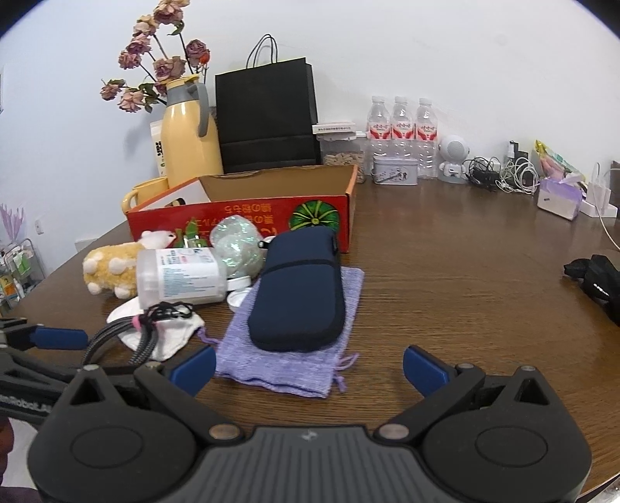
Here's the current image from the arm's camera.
Query: Where along the depth axis is the yellow thermos @ (186,136), counting from the camera in inches? Leave out the unit.
Result: 21.1
Query: I need to know: is the spot at (341,285) over 20 inches from the camera? Answer yes or no.
Result: No.
Query: Please report the distance between the lens and the navy case @ (298,286). Report lengths in inches. Leave out the unit.
Result: 8.7
Query: distance from camera to the purple pouch @ (295,364) in inches? Leave out the unit.
Result: 7.4
Query: Does the spot at (250,405) appear deeper in the image than the spot at (503,89)? Answer yes or no.
Result: No.
